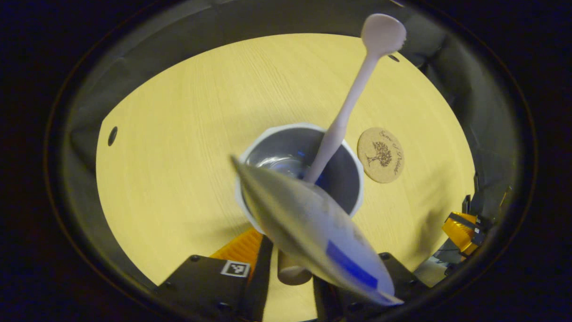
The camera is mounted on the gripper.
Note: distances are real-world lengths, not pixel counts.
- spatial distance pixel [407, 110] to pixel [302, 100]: 269 mm
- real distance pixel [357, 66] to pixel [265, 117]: 297 mm
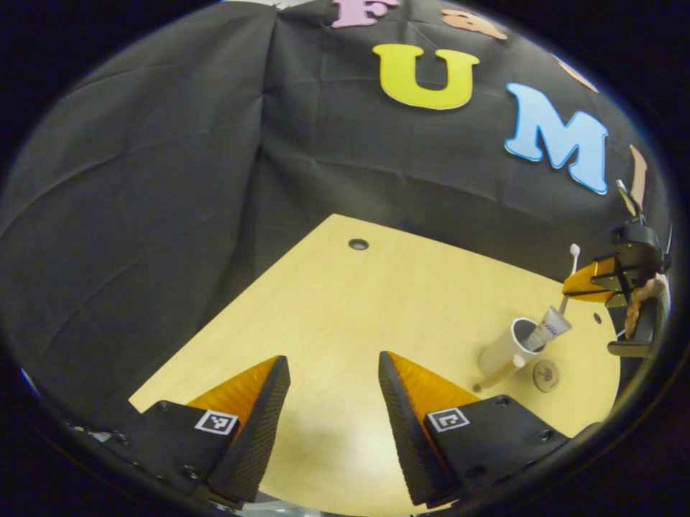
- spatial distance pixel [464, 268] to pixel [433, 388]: 585 mm
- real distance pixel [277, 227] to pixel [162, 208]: 555 mm
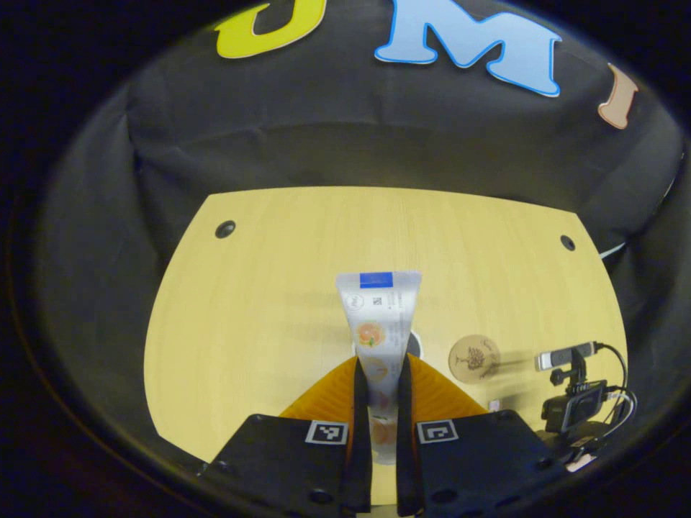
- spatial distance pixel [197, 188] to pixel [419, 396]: 948 mm
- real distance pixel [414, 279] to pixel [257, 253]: 456 mm
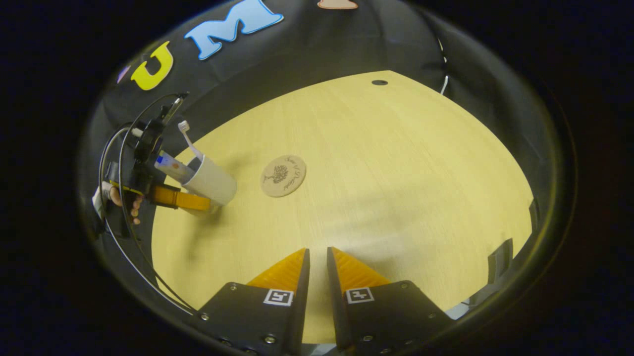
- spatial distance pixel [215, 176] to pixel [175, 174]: 76 mm
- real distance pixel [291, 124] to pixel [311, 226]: 290 mm
